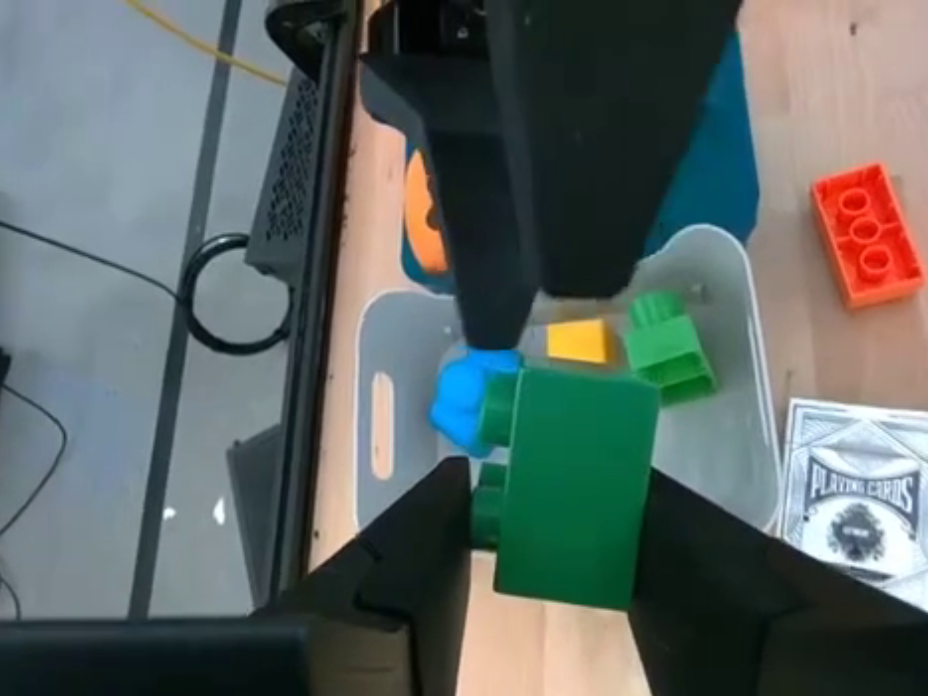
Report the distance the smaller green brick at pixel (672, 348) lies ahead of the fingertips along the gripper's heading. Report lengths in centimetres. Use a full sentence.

Projected onto the approach axis, the distance from the fingertips to the smaller green brick at pixel (672, 348) comes to 17.4 cm.

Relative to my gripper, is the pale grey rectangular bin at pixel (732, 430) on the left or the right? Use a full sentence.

Compared with the jaws, the pale grey rectangular bin at pixel (732, 430) is off to the right.

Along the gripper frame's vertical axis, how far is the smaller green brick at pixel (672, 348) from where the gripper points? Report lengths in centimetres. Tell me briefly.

Go 3.5 cm down.

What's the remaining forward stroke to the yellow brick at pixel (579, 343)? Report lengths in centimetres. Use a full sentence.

The remaining forward travel before the fingers are even with the yellow brick at pixel (579, 343) is 22.6 cm.

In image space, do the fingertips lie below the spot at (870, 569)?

No.

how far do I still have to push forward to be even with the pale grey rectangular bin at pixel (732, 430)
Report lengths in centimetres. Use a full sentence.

Along where the gripper points, the separation between its tips and the pale grey rectangular bin at pixel (732, 430) is 19.9 cm.

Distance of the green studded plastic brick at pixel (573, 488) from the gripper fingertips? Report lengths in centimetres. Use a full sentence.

Distance from the claw tips to the green studded plastic brick at pixel (573, 488) is estimated at 2.5 cm.

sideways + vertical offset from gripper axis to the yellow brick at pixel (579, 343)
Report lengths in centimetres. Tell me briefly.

Move 4.4 cm to the right and 4.9 cm down.

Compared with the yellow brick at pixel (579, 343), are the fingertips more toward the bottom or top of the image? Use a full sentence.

The fingertips are nearer the bottom of the image than the yellow brick at pixel (579, 343).

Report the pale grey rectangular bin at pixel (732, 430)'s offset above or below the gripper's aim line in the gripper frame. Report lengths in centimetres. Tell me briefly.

Move 8.7 cm down.

